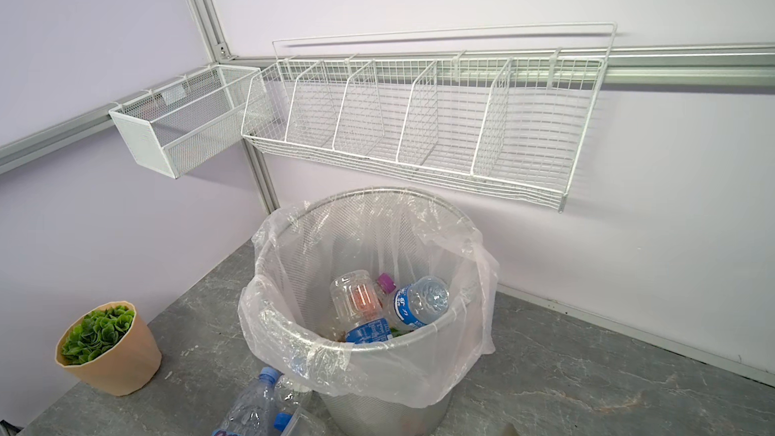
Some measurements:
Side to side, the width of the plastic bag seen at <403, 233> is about 26 centimetres.
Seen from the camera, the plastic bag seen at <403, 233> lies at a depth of 49 centimetres.
